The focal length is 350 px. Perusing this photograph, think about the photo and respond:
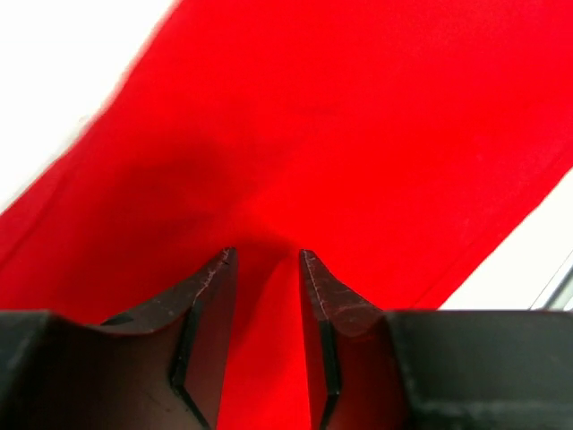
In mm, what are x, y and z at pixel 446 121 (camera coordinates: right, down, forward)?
(85, -49, 177)

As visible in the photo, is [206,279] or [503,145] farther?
[503,145]

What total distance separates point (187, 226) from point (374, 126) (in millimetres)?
98

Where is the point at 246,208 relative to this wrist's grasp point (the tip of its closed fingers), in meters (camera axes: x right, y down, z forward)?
(-0.009, -0.021, 0.007)

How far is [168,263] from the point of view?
15.3 cm

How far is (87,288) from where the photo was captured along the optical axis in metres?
0.144

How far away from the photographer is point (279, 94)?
0.149 m

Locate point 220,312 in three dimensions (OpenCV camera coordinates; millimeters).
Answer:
(-18, 29, 109)

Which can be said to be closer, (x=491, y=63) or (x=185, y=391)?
(x=185, y=391)

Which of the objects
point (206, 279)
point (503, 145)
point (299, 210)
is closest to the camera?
point (206, 279)

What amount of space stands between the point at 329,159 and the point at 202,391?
0.112 metres

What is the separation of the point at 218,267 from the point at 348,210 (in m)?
0.080

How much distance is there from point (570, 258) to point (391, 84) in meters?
0.209

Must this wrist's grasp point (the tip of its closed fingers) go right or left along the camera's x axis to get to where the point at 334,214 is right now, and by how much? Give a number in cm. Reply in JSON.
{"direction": "right", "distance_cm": 3.2}

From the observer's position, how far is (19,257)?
132mm

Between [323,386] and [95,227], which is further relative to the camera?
[95,227]

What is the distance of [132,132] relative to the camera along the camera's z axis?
13.3 cm

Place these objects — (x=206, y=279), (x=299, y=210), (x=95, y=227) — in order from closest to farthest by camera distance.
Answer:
(x=206, y=279) → (x=95, y=227) → (x=299, y=210)

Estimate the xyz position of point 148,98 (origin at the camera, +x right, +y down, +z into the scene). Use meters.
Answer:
(-0.050, -0.045, 0.132)

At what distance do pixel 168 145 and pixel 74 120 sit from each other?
0.033m

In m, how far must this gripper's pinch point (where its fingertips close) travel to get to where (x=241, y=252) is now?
0.016

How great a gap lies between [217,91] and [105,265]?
85mm

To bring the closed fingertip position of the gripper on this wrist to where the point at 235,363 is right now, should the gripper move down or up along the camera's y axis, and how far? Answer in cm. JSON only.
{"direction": "down", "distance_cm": 5.5}

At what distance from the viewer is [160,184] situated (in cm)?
14.3

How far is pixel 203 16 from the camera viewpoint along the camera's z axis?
0.435 ft

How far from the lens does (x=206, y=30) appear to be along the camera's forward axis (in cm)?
13.4

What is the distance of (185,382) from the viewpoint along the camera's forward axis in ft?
0.233
